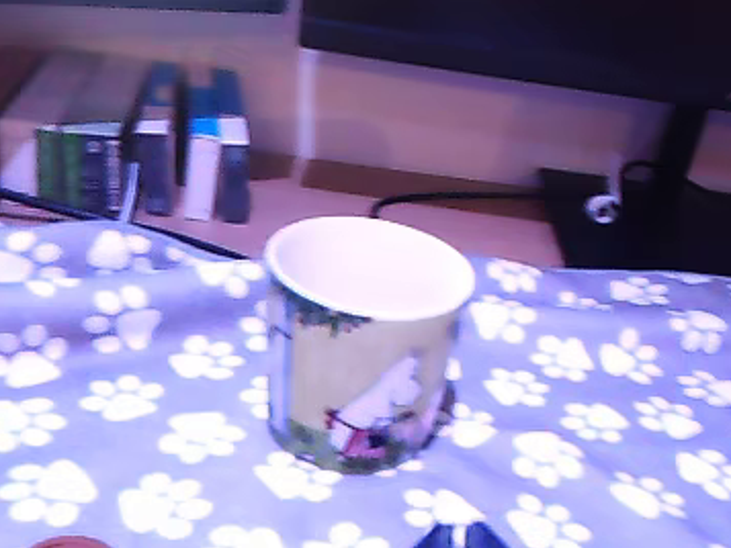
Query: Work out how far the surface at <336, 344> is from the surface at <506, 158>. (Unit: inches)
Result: 15.6 inches
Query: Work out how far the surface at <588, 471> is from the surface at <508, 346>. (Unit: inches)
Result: 3.9 inches
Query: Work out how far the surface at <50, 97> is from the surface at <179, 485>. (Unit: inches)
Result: 12.2 inches
